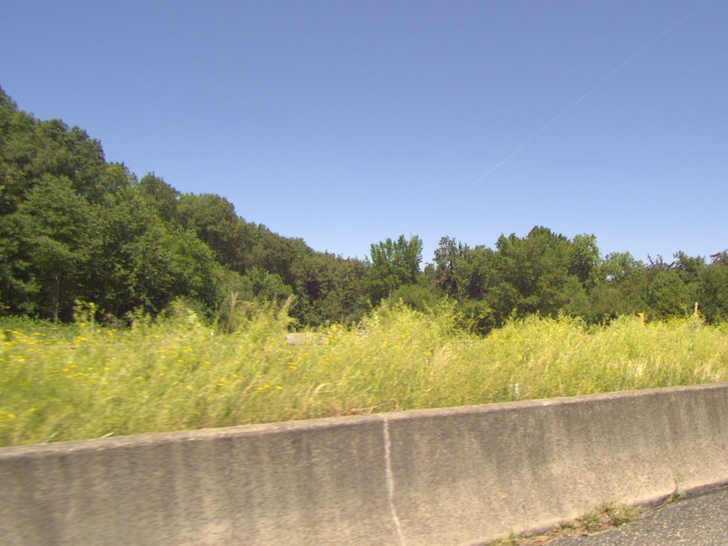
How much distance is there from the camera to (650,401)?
15.0ft

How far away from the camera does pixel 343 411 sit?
337 cm

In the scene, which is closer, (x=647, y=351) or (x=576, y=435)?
(x=576, y=435)

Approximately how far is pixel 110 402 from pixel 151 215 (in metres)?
49.2

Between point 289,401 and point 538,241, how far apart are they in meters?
54.2

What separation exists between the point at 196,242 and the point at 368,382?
52372 millimetres

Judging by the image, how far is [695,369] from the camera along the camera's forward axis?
5884 mm

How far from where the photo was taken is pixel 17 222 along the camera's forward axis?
43.9m

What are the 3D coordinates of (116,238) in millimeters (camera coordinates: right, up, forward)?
(-20533, 2701, 48549)

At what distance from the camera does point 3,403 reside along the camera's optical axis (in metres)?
3.13

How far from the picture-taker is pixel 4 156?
171ft

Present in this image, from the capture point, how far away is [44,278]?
167ft

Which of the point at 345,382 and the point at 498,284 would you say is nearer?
the point at 345,382

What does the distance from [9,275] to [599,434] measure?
47.5 m

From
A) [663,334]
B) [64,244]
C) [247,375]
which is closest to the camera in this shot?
[247,375]

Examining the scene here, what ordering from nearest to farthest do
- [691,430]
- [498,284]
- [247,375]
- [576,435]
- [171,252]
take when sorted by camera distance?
[247,375] → [576,435] → [691,430] → [171,252] → [498,284]

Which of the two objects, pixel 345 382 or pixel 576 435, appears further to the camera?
pixel 576 435

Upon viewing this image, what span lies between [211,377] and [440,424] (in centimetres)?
144

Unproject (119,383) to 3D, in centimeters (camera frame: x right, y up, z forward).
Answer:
(-143, -63, 338)

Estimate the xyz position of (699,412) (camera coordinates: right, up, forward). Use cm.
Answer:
(297, -119, 484)

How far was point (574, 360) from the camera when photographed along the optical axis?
5.04m

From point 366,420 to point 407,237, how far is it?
206ft

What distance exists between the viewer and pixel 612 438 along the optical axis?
14.0 feet
